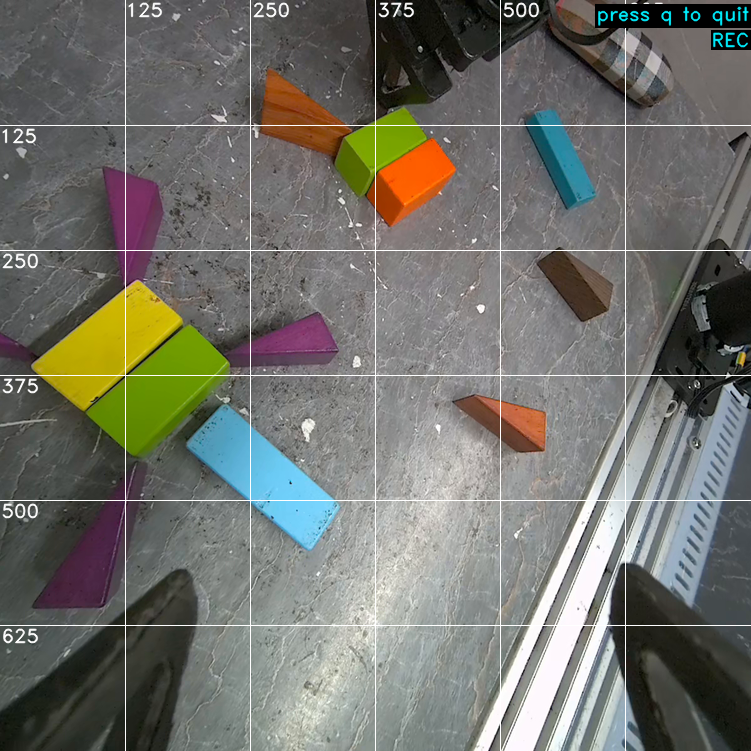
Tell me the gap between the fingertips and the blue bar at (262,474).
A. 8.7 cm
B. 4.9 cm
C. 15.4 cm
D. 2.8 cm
C. 15.4 cm
